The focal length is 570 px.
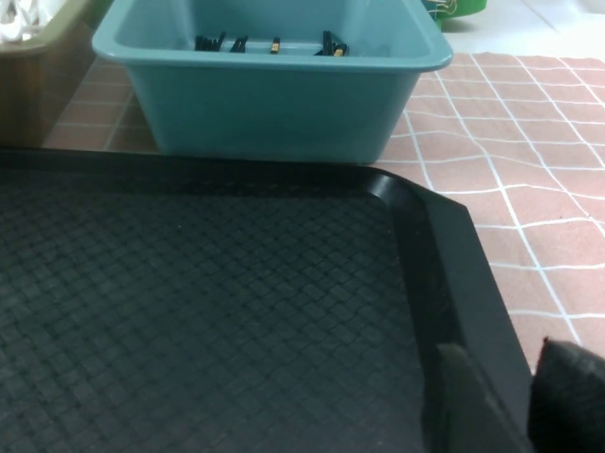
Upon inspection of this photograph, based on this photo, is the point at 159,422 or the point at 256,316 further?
the point at 256,316

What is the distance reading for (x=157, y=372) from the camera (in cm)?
26.6

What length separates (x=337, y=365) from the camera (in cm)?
27.5

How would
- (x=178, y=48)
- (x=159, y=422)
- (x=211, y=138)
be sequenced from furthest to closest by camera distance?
(x=178, y=48)
(x=211, y=138)
(x=159, y=422)

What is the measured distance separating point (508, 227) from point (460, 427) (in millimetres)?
326

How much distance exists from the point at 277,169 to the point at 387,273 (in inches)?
4.53

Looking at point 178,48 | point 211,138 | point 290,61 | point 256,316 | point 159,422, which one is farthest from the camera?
point 178,48

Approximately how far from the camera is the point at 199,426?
24.5 centimetres

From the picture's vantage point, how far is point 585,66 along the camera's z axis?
61.6 cm

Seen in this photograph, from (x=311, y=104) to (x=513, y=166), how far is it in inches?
6.82

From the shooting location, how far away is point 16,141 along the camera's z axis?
1.322ft

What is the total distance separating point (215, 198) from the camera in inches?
14.91

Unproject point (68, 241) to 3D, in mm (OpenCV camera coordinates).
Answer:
(-137, 9, 334)

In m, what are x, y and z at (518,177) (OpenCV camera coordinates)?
(0.163, -0.037, 0.434)

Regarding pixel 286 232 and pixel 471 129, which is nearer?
pixel 286 232

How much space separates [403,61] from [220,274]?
0.572 ft

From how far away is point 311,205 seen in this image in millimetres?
378

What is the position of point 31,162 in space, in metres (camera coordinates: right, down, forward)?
(-0.184, -0.044, 0.389)

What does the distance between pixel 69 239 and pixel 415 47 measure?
26.3cm

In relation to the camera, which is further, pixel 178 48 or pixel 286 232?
pixel 178 48

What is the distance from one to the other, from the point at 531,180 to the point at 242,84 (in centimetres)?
22.6

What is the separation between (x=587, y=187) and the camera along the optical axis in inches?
16.89

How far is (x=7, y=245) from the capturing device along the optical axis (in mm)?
328
